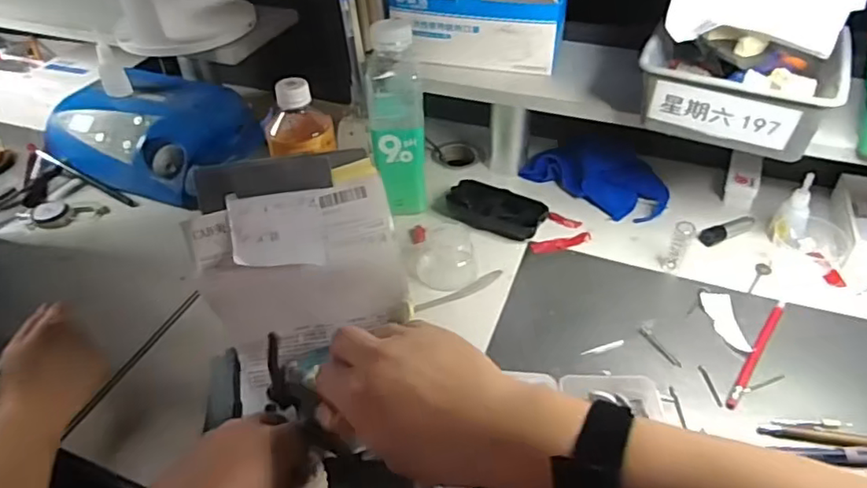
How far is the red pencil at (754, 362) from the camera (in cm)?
52.3
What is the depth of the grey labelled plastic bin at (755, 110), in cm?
55.2
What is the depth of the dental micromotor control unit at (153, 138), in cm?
76.7
